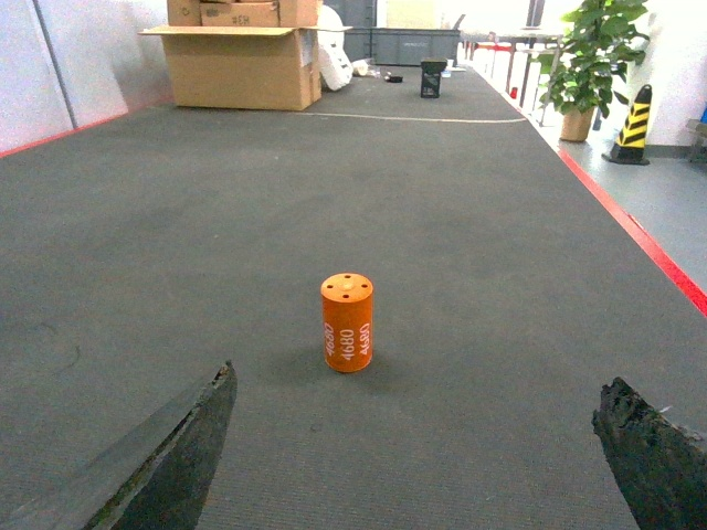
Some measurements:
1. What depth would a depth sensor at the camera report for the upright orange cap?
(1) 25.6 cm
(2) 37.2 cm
2
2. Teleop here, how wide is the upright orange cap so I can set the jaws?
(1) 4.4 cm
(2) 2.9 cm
1
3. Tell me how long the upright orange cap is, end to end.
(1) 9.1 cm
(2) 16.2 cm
1
